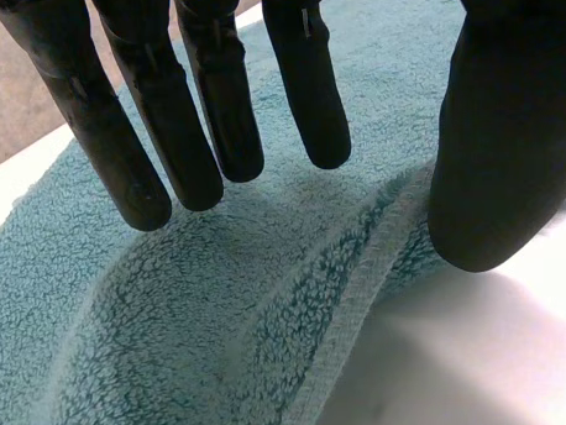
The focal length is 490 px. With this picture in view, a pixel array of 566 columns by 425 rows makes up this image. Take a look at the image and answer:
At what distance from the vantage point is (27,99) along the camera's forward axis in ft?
1.903

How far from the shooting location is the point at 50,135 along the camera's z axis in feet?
1.932

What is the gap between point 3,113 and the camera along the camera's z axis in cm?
57.2

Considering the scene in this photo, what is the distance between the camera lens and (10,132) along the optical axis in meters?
0.581

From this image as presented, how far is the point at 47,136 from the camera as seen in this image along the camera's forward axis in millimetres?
589
